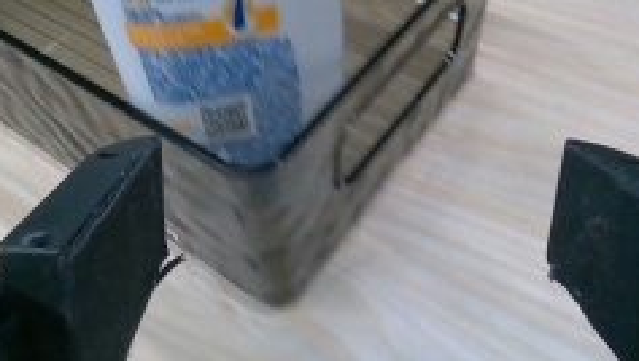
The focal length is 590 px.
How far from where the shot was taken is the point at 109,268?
75mm

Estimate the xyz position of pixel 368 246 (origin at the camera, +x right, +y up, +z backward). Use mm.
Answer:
(17, -24, -217)

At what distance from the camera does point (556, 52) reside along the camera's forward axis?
10.93 inches

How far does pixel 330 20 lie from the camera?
0.14 metres

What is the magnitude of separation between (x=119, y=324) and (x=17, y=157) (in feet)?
0.66

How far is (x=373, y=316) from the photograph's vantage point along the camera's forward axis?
201 millimetres

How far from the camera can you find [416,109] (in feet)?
0.72

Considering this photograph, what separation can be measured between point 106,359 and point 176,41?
0.08 m

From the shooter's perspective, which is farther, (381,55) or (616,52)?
(616,52)

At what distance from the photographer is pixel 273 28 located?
13.6 cm

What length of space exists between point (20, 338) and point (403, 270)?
0.16 m

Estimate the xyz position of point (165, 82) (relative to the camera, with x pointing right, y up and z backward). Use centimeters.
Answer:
(-3.8, 2.4, -14.2)

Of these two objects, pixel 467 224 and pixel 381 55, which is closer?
pixel 381 55

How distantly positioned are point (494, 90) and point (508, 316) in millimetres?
107

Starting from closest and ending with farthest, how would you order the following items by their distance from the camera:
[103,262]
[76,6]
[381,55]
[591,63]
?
[103,262] < [381,55] < [591,63] < [76,6]

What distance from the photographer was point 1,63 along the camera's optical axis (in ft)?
0.64

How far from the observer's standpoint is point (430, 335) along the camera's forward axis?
197mm
